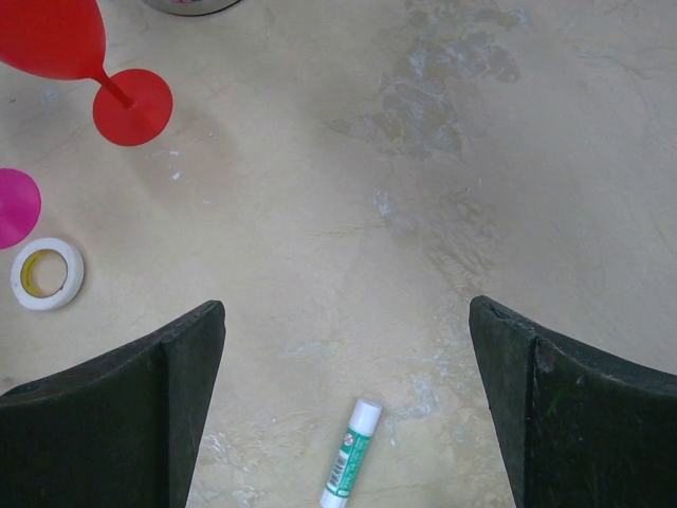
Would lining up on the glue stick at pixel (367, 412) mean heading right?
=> Yes
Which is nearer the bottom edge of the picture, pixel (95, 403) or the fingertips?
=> Pixel (95, 403)
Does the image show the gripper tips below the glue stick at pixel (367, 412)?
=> No
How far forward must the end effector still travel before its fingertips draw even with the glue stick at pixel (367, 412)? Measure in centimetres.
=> Approximately 2.4 cm
